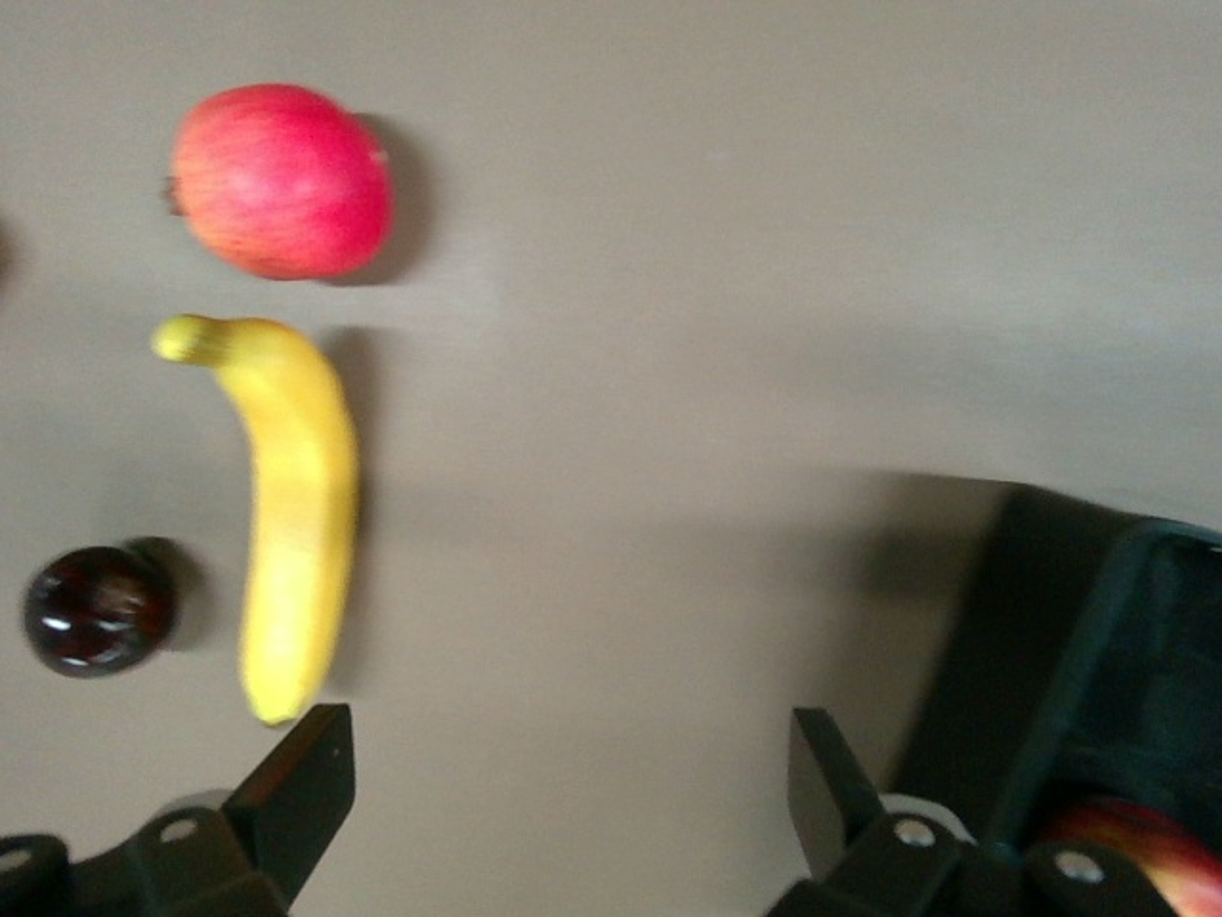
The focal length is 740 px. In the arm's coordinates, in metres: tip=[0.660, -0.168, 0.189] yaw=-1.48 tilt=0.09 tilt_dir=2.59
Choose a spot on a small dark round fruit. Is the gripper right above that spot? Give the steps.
Small dark round fruit: at (96, 612)
Where the gripper would land: (617, 532)
Gap right in the image ≈ -0.230 m
Gap up in the image ≈ -0.025 m
Image right, in the arm's axes = (cos(yaw), sin(yaw)) = (cos(-1.48), sin(-1.48)) = (0.091, -0.996)
Image up, in the arm's axes = (-sin(yaw), cos(yaw)) = (0.996, 0.091)
Move = gap right × image right + gap up × image up = -0.230 × (0.091, -0.996) + (-0.025) × (0.996, 0.091) = (-0.046, 0.227) m
Target = tip + move = (0.660, -0.168) + (-0.046, 0.227) = (0.614, 0.059) m
Distance to move = √((-0.046)² + 0.227²) = 0.232 m
Lined up (within 0.02 m)? 0.232 ≥ 0.02, so no
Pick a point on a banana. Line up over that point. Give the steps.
Banana: at (296, 518)
Where the gripper would land: (617, 532)
Gap right in the image ≈ -0.139 m
Gap up in the image ≈ 0.015 m
Image right, in the arm's axes = (cos(yaw), sin(yaw)) = (cos(-1.48), sin(-1.48)) = (0.091, -0.996)
Image up, in the arm's axes = (-sin(yaw), cos(yaw)) = (0.996, 0.091)
Move = gap right × image right + gap up × image up = -0.139 × (0.091, -0.996) + 0.015 × (0.996, 0.091) = (0.002, 0.140) m
Target = tip + move = (0.660, -0.168) + (0.002, 0.140) = (0.662, -0.028) m
Distance to move = √(0.002² + 0.140²) = 0.140 m
Lined up to begin with (within 0.02 m)? 0.140 ≥ 0.02, so no
